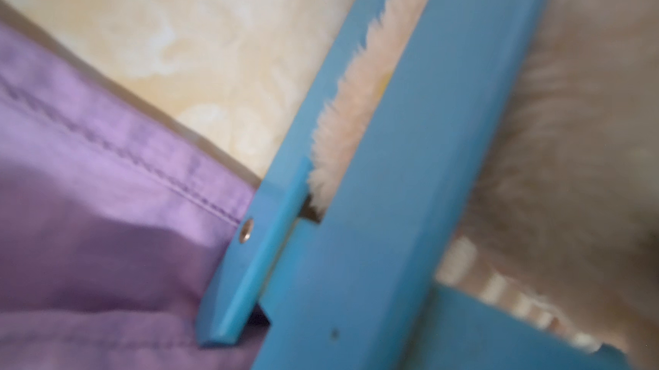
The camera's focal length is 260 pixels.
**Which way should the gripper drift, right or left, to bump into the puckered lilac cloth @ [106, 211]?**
left

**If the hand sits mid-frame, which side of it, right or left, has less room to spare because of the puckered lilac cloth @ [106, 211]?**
left

